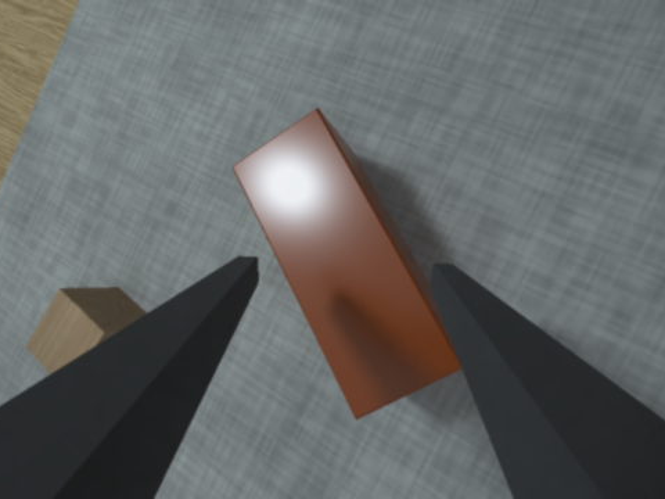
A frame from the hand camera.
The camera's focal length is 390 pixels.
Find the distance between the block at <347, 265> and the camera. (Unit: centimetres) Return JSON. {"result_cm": 17.6}
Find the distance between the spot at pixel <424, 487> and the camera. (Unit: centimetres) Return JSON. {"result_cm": 22.6}
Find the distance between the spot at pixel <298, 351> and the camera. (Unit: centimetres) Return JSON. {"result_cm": 25.6}
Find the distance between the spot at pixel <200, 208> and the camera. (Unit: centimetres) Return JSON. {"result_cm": 28.8}
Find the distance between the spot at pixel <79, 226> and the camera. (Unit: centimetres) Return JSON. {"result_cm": 32.2}
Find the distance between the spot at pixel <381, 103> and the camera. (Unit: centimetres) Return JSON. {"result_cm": 25.2}
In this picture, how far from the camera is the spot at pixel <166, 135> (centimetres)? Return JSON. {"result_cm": 30.3}
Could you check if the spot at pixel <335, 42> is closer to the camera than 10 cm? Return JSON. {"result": false}
